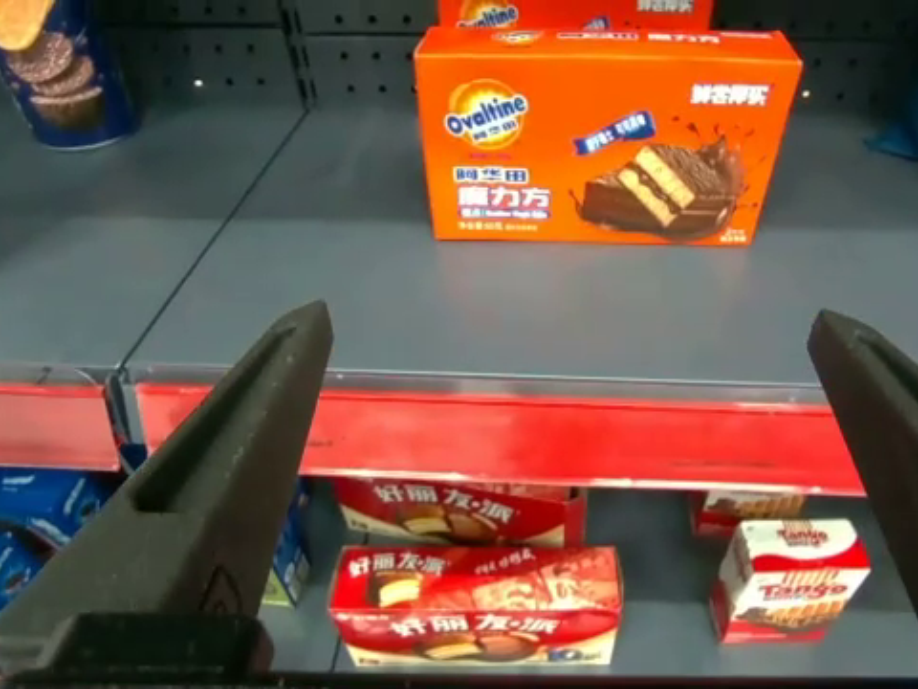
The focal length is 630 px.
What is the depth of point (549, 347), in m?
0.289
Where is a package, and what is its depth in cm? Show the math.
Pixel: (603, 133)
Opposite edges: (424, 133), (781, 139)
Span in pixels = √((781 − 424)² + (139 − 133)²) = 357 px
Real span ≈ 18.1 cm
Depth = focal length × real span / span in pixels = 630 × 18.1 / 357 = 31.9 cm
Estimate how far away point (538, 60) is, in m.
0.295
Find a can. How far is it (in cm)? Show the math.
Pixel: (39, 37)
Opposite edges: (8, 85), (104, 42)
Span in pixels = √((104 − 8)² + (85 − 42)²) = 105 px
Real span ≈ 6.5 cm
Depth = focal length × real span / span in pixels = 630 × 6.5 / 105 = 39.0 cm
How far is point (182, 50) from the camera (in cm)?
45.7
